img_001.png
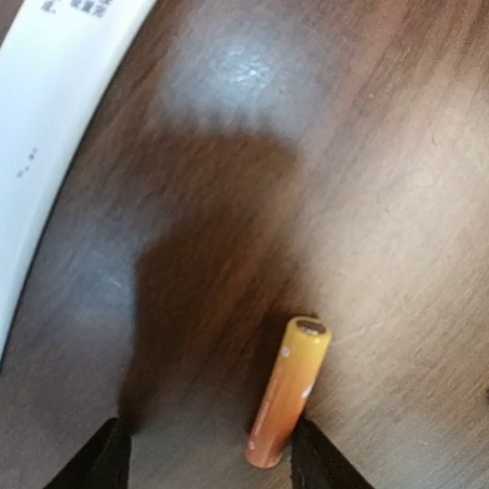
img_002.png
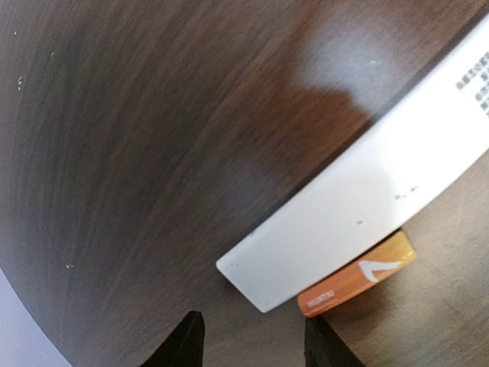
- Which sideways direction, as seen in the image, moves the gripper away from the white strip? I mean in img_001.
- right
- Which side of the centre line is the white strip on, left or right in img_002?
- right
